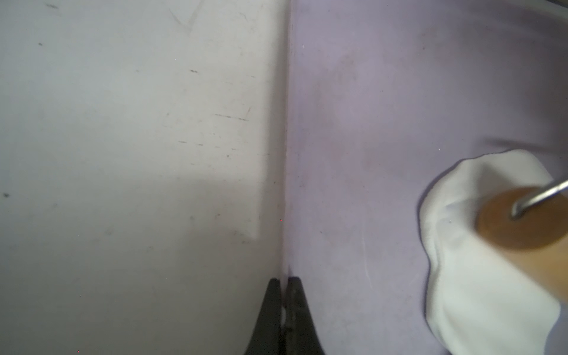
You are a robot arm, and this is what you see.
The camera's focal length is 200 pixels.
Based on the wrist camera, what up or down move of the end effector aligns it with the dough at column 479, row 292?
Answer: Shift 1.9 centimetres down to line up.
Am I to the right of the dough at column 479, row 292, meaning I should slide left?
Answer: no
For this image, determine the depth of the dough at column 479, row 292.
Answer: The depth is 11.3 centimetres.
